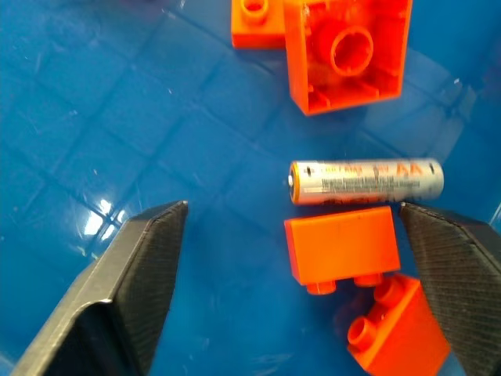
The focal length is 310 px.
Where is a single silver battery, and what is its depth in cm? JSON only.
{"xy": [365, 181], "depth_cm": 10.4}
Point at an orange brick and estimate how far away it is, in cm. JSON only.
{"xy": [342, 245], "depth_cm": 9.9}
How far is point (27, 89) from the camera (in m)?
0.116
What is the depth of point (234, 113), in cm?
11.7
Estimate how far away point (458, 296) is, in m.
0.073
